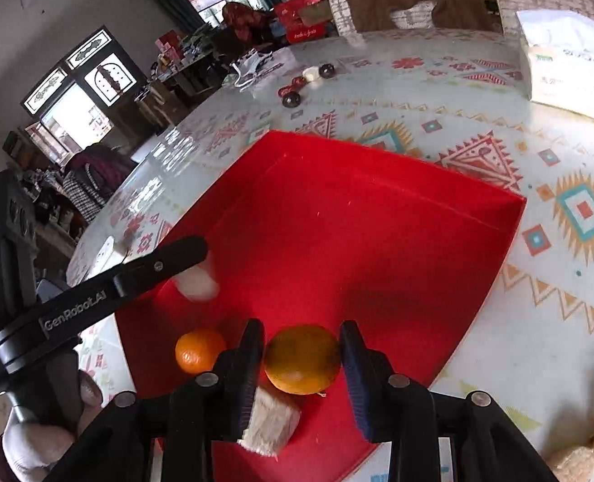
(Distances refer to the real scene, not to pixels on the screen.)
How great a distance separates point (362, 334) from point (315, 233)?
0.083 metres

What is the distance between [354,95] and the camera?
0.310m

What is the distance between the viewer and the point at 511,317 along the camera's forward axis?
0.109 metres

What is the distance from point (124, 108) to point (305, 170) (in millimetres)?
5074

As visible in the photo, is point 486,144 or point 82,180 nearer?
point 486,144

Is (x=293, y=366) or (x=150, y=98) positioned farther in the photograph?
(x=150, y=98)

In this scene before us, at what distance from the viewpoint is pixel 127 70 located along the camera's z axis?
3.486 meters

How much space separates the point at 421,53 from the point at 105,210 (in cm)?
70.2

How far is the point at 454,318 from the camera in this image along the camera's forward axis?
0.124 m

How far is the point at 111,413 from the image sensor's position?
0.053m

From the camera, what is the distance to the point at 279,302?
0.178 metres

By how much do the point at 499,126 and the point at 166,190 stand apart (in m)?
0.435

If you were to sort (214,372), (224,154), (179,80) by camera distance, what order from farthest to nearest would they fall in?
(179,80), (224,154), (214,372)

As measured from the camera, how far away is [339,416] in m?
0.120

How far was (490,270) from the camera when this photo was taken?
0.416 feet

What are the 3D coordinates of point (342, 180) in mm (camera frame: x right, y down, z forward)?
(36, -48, 219)

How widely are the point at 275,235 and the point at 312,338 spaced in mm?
123

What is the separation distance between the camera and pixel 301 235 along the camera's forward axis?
204 millimetres

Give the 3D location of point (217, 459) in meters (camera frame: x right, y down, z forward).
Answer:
(-0.049, 0.133, 0.126)

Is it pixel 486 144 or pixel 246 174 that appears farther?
pixel 246 174

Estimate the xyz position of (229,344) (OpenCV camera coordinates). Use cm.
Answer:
(-4.6, 7.0, 17.5)

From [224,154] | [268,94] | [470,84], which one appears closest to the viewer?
[470,84]

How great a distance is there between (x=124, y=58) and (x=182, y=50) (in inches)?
60.97
